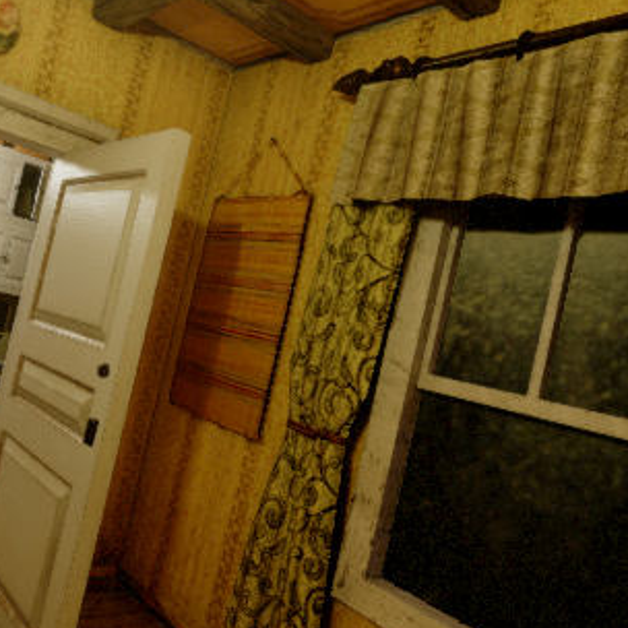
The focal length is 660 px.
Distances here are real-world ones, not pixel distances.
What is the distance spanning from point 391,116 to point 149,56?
1.50 m

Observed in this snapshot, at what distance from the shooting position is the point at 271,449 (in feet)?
9.50

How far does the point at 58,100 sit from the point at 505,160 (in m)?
2.07

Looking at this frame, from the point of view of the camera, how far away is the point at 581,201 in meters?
2.25

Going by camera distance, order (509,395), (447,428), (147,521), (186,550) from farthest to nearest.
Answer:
(147,521)
(186,550)
(447,428)
(509,395)

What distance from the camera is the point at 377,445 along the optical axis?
98.3 inches

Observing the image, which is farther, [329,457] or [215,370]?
[215,370]

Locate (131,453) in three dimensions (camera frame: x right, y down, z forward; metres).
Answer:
(-1.01, 0.76, 3.52)

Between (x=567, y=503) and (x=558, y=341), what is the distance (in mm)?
488

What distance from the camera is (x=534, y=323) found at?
2310mm

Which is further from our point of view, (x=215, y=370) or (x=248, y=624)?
(x=215, y=370)

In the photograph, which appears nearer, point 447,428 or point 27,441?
point 447,428

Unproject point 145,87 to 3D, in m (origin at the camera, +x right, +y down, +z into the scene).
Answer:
(-0.89, -1.18, 3.33)

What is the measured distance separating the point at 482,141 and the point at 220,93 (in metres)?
1.87

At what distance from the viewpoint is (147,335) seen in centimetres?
350

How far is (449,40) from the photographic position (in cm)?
267

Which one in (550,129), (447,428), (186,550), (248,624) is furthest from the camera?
(186,550)

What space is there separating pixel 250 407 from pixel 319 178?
108 centimetres

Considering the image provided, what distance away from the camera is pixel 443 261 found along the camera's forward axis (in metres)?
2.54

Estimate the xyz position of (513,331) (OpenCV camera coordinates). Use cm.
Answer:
(64, 6, 235)

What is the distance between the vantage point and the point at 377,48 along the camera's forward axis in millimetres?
2936

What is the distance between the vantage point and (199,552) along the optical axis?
3092 millimetres

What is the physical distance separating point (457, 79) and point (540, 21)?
1.08 feet
